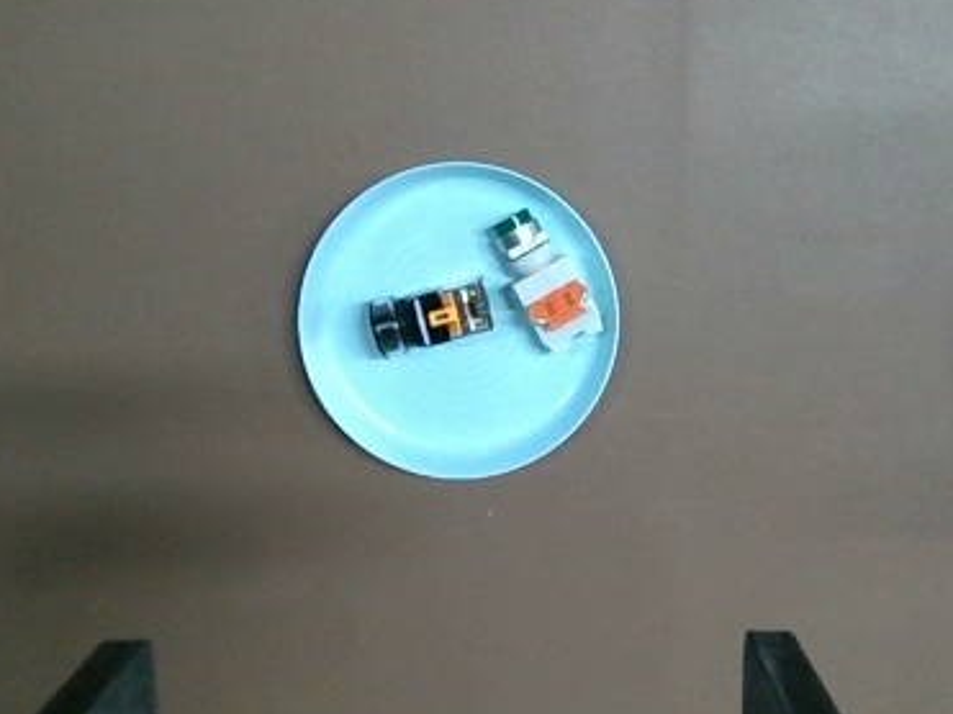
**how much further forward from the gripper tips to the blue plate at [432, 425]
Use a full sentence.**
Depth-wise, along the approach, the blue plate at [432, 425] lies in front of the fingers by 42.2 cm.

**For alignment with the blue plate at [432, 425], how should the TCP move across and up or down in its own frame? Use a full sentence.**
To line the gripper up with the blue plate at [432, 425] in its own frame, it should move 4.0 cm to the left and 6.0 cm down.

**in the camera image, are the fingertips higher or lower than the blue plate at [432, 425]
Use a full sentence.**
The fingertips are lower in the camera image.

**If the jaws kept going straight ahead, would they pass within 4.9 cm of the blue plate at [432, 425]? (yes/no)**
No.

